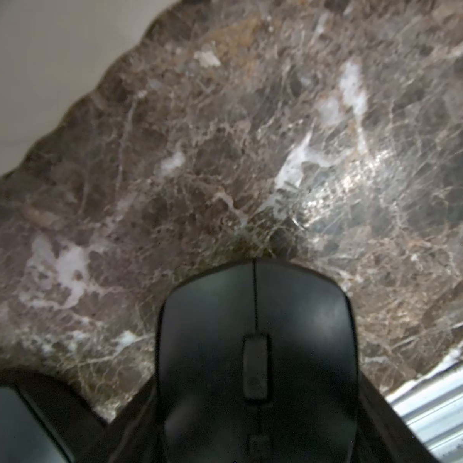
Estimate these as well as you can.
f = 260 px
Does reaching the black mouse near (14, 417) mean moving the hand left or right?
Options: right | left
left
